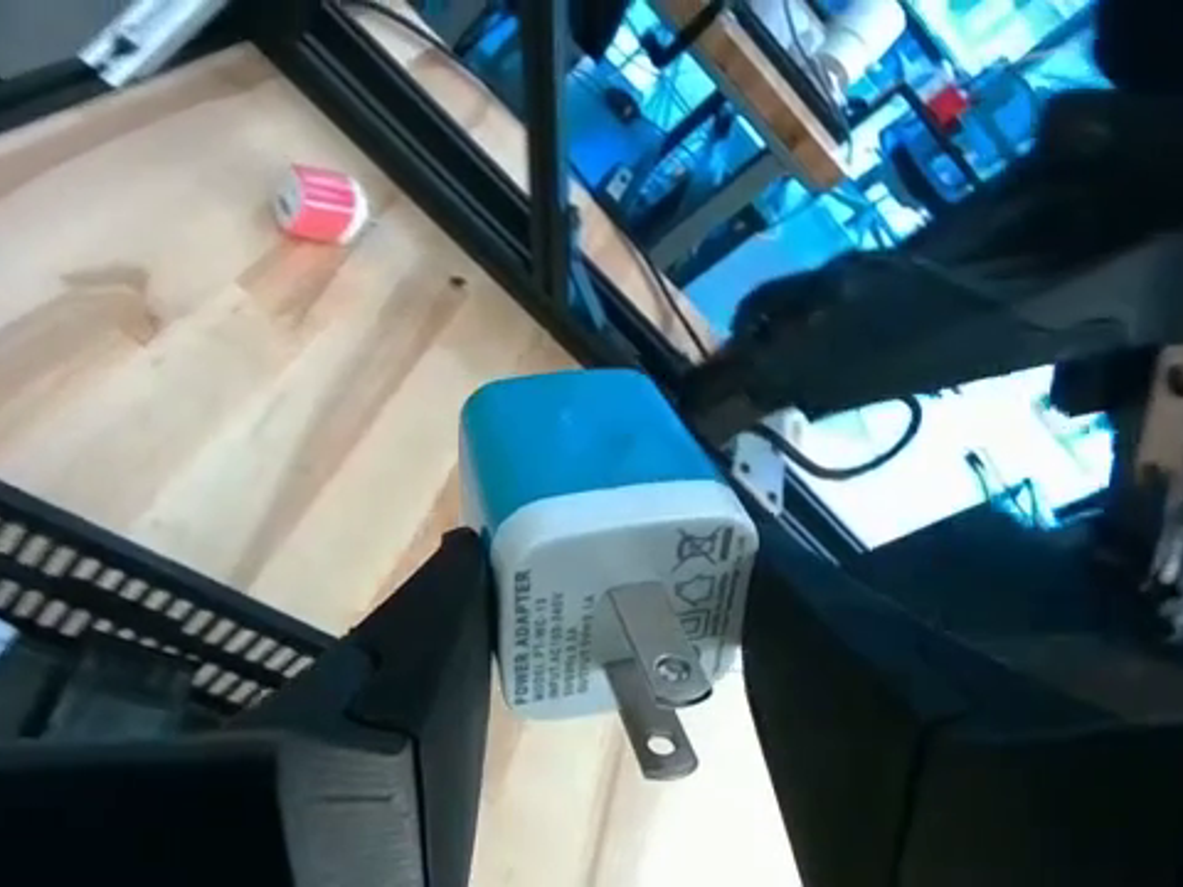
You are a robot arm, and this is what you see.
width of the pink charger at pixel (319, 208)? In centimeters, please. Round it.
4 centimeters

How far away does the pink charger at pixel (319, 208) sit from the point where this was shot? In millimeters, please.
394 millimeters

